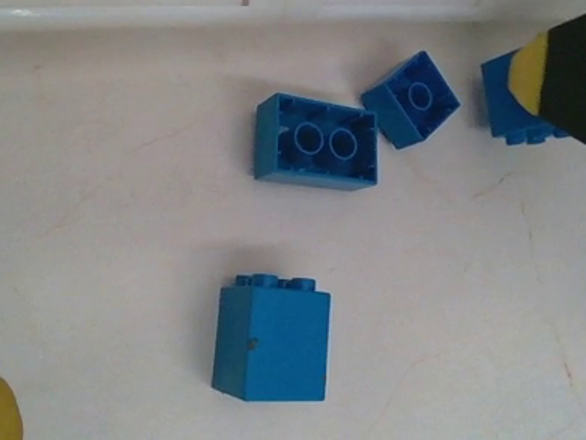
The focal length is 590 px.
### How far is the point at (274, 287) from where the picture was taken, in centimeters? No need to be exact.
21 cm or so.

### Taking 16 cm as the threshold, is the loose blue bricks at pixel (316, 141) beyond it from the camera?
Yes.

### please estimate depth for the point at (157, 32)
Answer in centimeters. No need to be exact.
It's about 23 cm away.

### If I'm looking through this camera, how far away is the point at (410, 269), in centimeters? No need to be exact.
Estimated at 28 cm.

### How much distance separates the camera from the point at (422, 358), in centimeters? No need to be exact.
That's 27 cm.

